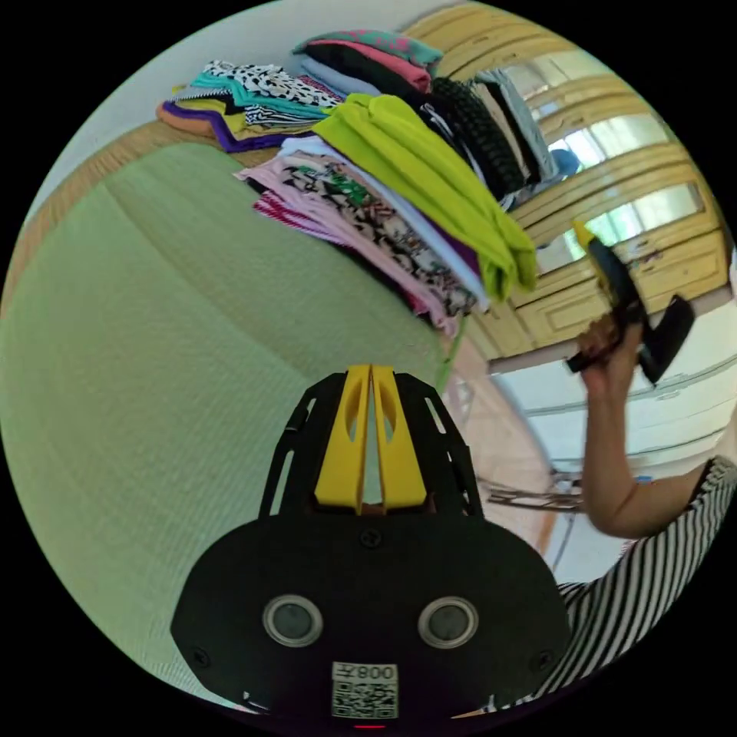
the surface at (302, 548) depth (from camera) (cm): 4.4
the surface at (338, 542) depth from viewpoint (cm): 4.6
distance camera to the surface at (264, 528) (cm): 4.7
depth at the surface at (409, 520) (cm): 5.1
depth to the surface at (473, 529) (cm): 4.8
the surface at (295, 525) depth (cm): 4.9
